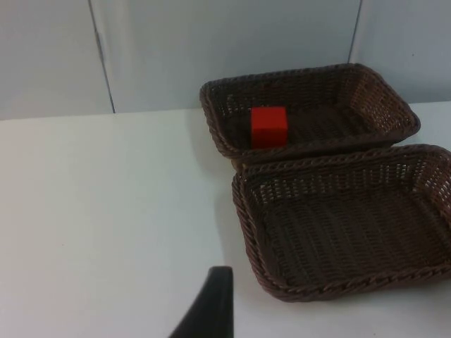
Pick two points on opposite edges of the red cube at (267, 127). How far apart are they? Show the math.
True size ≈ 5.0 cm
Edge pixels: (251, 128), (287, 127)
Size in pixels = √((287 − 251)² + (128 − 127)²) = 36 px
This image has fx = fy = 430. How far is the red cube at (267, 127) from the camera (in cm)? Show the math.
Depth = focal length × true size ÷ size in pixels = 430 × 5.0 ÷ 36 = 59.7 cm
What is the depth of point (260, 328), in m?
0.46
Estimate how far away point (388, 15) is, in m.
0.68
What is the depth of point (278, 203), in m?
0.56
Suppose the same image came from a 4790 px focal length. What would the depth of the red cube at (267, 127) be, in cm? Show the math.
Depth = focal length × true size ÷ size in pixels = 4790 × 5.0 ÷ 36 = 665.3 cm
